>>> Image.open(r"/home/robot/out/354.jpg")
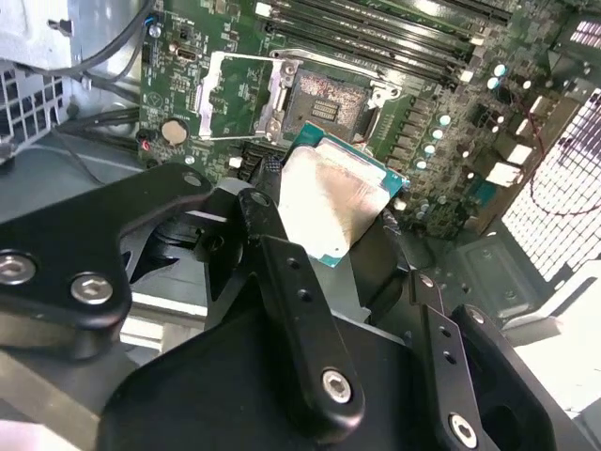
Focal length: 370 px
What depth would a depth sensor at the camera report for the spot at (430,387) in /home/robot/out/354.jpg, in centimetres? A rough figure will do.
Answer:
7 centimetres
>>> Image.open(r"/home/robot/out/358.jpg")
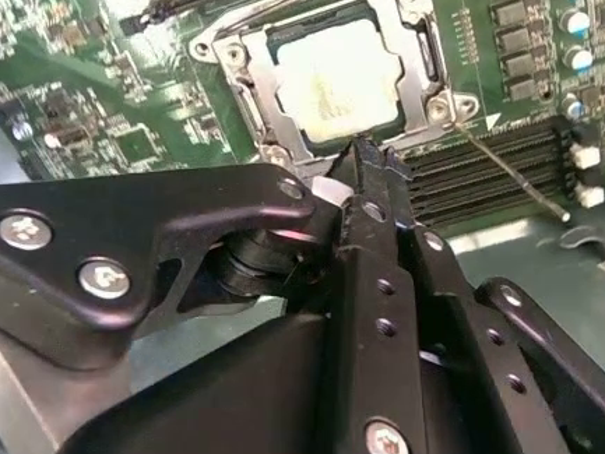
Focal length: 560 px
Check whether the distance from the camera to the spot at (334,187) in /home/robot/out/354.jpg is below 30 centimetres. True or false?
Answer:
true
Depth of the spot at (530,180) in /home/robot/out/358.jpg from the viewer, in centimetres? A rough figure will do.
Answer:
24 centimetres
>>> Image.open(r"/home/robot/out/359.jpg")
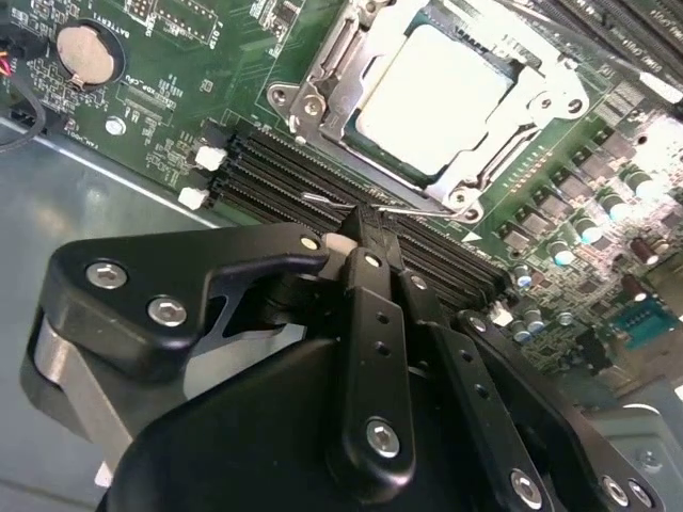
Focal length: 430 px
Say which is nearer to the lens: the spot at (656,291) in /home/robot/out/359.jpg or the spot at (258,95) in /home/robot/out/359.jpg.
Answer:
the spot at (258,95) in /home/robot/out/359.jpg
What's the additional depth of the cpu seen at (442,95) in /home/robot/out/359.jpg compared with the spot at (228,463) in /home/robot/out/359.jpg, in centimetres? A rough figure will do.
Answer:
9 centimetres
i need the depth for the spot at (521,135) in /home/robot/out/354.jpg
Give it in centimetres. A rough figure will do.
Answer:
29 centimetres
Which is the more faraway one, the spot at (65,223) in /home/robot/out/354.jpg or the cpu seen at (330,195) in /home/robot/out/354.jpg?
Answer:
the cpu seen at (330,195) in /home/robot/out/354.jpg
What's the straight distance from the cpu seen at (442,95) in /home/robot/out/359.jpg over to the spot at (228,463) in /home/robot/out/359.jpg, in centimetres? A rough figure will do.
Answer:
13 centimetres
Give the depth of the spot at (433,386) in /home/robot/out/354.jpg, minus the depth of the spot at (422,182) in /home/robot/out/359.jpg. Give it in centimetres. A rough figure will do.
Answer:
-10 centimetres
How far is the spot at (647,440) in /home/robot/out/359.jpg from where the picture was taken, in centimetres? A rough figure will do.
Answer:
18 centimetres
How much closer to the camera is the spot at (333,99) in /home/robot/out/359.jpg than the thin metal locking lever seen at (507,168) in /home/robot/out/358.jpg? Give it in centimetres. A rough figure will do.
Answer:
8 centimetres
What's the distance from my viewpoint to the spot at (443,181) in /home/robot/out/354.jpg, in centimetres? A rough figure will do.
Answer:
33 centimetres
